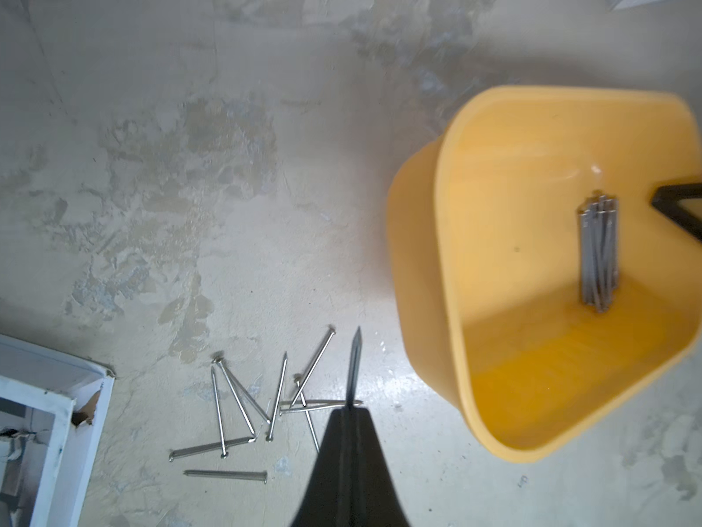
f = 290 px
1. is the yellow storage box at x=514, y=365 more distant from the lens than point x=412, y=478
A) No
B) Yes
A
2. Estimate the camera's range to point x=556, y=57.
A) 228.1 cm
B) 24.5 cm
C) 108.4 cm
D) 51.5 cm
B
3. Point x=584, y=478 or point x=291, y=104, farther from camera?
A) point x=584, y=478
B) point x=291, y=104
A
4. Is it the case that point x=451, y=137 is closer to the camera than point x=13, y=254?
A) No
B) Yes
B
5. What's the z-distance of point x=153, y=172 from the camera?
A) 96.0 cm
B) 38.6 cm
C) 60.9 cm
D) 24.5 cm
D
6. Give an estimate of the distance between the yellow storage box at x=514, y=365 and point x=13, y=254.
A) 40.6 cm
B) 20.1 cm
A
